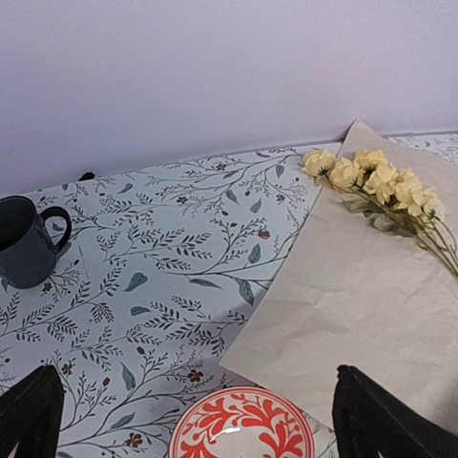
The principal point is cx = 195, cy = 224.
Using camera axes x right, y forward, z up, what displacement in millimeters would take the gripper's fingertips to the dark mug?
(-198, 220, 26)
